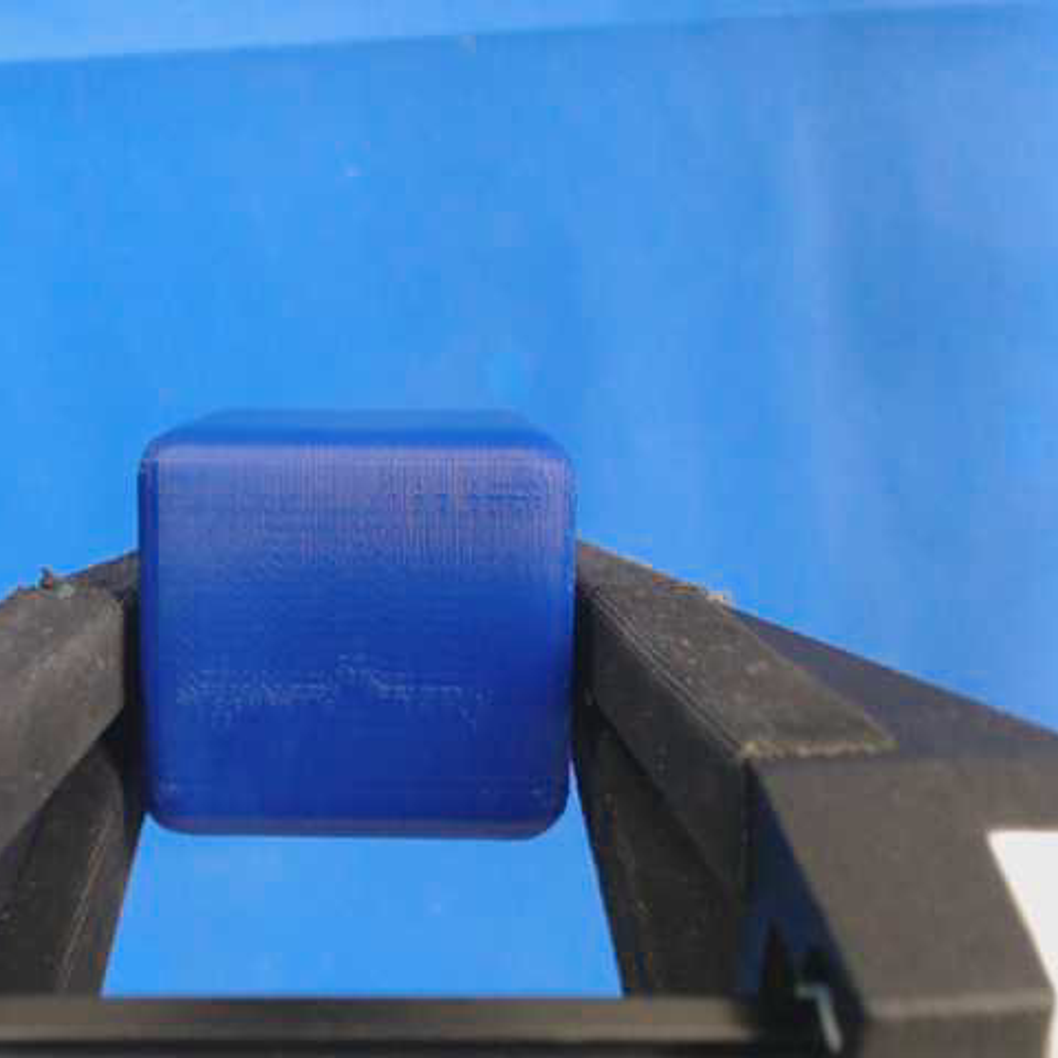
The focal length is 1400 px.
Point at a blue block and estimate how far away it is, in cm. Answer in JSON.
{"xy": [358, 574], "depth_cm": 13.4}
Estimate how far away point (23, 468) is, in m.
0.383
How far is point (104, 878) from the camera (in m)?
0.138
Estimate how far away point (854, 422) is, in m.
0.378
